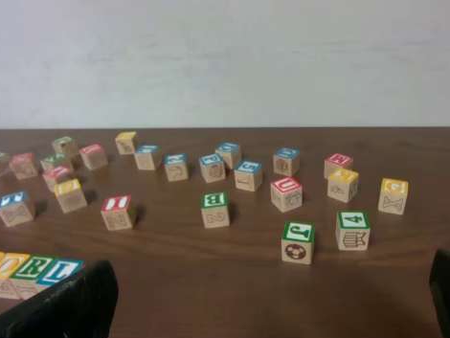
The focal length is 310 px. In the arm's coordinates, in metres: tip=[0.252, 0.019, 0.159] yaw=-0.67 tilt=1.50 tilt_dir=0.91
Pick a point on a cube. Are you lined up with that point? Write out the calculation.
Cube: pixel (298, 237)
Going straight down, the gripper lands: below the image
Offset right in the image ≈ 0.024 m
Offset up in the image ≈ 0.173 m
Image right, in the arm's axes = (cos(yaw), sin(yaw)) = (cos(-0.67), sin(-0.67)) = (0.784, -0.621)
Image up, in the arm's axes = (-sin(yaw), cos(yaw)) = (0.621, 0.784)
Move = offset right · image right + offset up · image up = 0.024 · (0.784, -0.621) + 0.173 · (0.621, 0.784) = (0.126, 0.121) m
New position = tip + move = (0.252, 0.019) + (0.126, 0.121) = (0.378, 0.140) m
Length of the move = √(0.126² + 0.121²) = 0.175 m
Lined up (within 0.02 m)? 0.175 ≥ 0.02, so no
